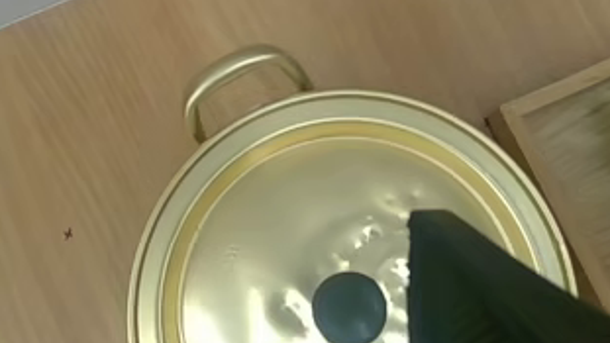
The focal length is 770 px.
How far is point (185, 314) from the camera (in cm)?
29.9
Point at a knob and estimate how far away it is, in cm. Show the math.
Location: (350, 308)
Edge pixels: (312, 310), (387, 310)
Apparent size = 387 − 312 = 75 px
Physical size ≈ 2.8 cm
Distance = focal length × physical size / apparent size = 770 × 2.8 / 75 = 28.7 cm
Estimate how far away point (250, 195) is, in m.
0.309
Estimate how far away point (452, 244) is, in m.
0.104
